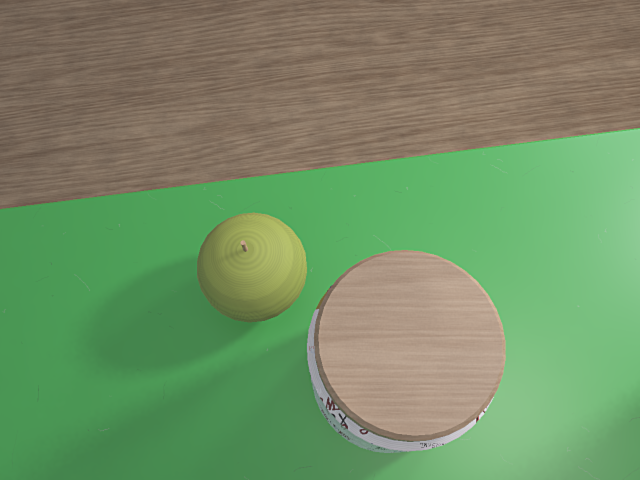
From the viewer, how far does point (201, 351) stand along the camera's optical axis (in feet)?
1.090

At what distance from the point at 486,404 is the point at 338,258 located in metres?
0.155

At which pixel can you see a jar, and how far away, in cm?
(405, 352), 22.5 cm

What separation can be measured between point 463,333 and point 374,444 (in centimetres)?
6.0

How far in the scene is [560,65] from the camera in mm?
1521

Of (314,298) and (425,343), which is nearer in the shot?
(425,343)

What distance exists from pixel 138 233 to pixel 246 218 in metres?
0.096

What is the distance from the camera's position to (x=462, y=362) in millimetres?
223

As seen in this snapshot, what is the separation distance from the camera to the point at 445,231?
14.16 inches

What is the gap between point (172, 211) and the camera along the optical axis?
1.205 feet

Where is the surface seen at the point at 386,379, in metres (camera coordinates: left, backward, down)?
(-0.027, -0.221, 0.056)

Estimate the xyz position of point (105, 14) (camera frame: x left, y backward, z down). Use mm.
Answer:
(629, -1608, -661)

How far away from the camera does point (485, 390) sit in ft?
0.718

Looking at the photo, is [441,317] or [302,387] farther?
[302,387]

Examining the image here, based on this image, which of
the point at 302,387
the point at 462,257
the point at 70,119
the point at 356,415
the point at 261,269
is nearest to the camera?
the point at 356,415

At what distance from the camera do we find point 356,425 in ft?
0.756

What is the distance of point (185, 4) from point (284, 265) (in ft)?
5.073

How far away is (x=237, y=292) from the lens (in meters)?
0.292
